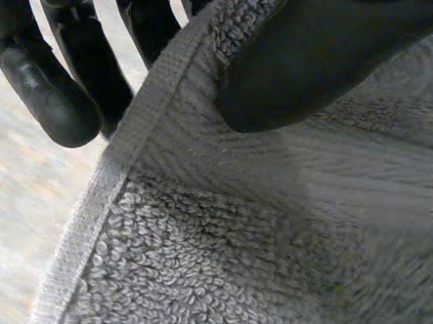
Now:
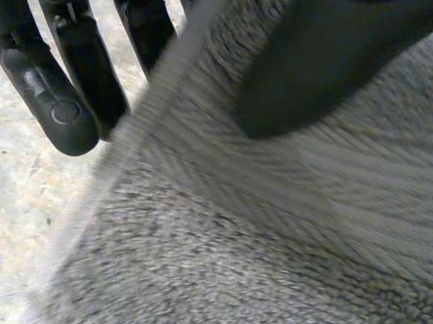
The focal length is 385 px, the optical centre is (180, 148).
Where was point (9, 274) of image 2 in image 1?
[77, 186]
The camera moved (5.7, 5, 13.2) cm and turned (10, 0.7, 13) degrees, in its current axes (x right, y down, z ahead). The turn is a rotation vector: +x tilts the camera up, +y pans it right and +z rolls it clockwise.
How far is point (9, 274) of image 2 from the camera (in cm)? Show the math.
In image 1: (77, 186)
Lens distortion: small
Corrected for the turn = (77, 186) rotated by (-10, -0.7, -13) degrees = (87, 280)
Parallax in x = 87 - 9 = 78 px
Pixels from centre = 87 - 180 = -93 px
Depth = (focal length * move right - pixels from centre * move ahead) / parallax = (385 * 5.7 - (-93) * 13.2) / 78 = (2194.5 - (-1227.6)) / 78 = 3422.1 / 78 = 43.9 cm
